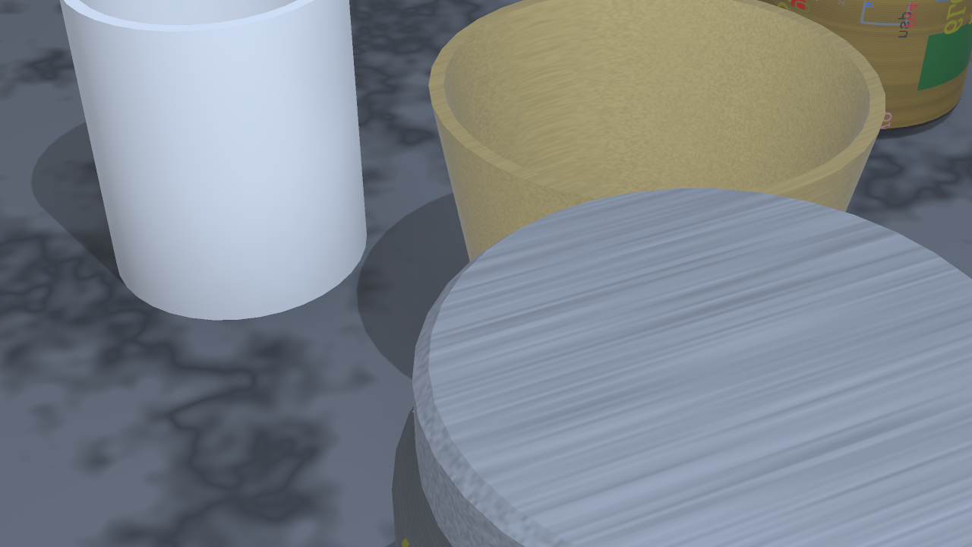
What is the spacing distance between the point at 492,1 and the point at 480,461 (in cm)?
34.8

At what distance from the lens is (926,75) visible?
38.2cm

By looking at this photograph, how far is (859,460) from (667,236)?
4.5 centimetres

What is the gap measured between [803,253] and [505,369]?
0.150ft

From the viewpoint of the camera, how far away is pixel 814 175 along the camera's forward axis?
0.238 metres

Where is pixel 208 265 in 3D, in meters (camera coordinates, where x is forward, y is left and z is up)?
(0.318, 0.066, 0.002)

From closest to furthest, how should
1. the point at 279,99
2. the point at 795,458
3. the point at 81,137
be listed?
1. the point at 795,458
2. the point at 279,99
3. the point at 81,137

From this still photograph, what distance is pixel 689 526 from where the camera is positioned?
0.137 m

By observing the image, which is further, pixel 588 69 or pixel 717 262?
pixel 588 69

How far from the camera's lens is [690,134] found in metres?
0.313

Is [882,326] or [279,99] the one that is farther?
[279,99]

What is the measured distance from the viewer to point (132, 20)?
33.5cm

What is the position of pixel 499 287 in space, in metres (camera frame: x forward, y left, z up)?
(0.169, -0.002, -0.002)

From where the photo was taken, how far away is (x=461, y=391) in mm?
154

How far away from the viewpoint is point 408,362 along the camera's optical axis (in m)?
0.315

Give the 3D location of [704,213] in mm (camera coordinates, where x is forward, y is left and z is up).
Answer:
(182, -30, 8)

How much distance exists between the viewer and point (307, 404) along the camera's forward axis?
0.303m

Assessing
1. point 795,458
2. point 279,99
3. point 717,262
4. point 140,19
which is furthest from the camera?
point 140,19

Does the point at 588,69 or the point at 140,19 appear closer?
the point at 588,69

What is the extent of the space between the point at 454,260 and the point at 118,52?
0.103 meters

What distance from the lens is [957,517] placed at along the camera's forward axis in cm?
13.7

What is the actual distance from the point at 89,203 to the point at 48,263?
1.11 inches
